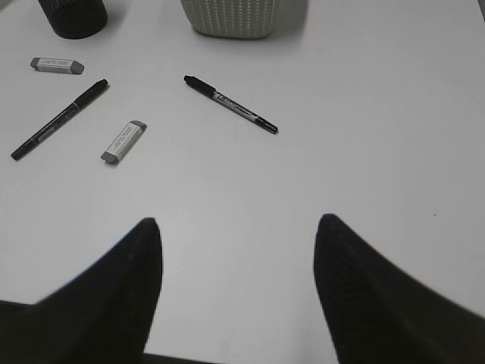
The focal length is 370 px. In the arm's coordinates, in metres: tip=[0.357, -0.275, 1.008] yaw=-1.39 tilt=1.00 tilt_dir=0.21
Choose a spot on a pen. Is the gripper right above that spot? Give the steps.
Pen: pixel (192, 81)
Going straight down, the gripper lands at: (250, 345)
Gap right in the image ≈ -0.062 m
Gap up in the image ≈ 0.296 m
Image right, in the arm's axes = (cos(yaw), sin(yaw)) = (cos(-1.39), sin(-1.39)) = (0.180, -0.984)
Image up, in the arm's axes = (-sin(yaw), cos(yaw)) = (0.984, 0.180)
Move = gap right * image right + gap up * image up = -0.062 * (0.180, -0.984) + 0.296 * (0.984, 0.180) = (0.280, 0.114) m
New position = tip + move = (0.357, -0.275) + (0.280, 0.114) = (0.637, -0.161) m
Distance to move = sqrt(0.280^2 + 0.114^2) = 0.302 m
Lined up (within 0.02 m)? 0.302 >= 0.02, so no
